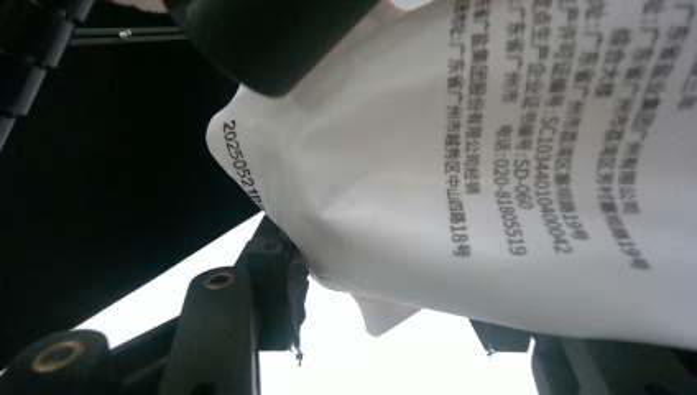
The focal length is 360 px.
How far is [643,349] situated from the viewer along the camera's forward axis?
0.06 meters

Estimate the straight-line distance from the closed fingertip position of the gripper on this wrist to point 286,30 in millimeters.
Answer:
67

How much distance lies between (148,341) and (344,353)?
20.1 cm

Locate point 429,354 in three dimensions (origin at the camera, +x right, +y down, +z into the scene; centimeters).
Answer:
(5.3, 10.3, 23.2)

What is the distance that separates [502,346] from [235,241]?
1.361 ft

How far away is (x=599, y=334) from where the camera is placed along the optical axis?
5.8 centimetres

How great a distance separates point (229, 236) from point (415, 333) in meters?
0.30

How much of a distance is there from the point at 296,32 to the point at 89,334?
0.06 meters

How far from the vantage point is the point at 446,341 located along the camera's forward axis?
0.787 ft

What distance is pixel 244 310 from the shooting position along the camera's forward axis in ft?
0.21

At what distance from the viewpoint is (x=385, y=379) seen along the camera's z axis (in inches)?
8.68

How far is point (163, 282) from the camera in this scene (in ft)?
1.27

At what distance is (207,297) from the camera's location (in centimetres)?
6.8

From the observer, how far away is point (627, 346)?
2.21 inches

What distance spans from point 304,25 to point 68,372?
0.212 feet

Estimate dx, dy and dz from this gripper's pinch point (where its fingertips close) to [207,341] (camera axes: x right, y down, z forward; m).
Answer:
(-0.032, 0.017, -0.054)

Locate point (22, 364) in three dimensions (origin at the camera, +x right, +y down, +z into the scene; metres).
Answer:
(-0.050, 0.026, 0.055)

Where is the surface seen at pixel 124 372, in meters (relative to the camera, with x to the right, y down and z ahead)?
(-0.040, 0.031, 0.063)

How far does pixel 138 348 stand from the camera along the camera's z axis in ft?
0.21

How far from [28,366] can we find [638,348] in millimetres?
95
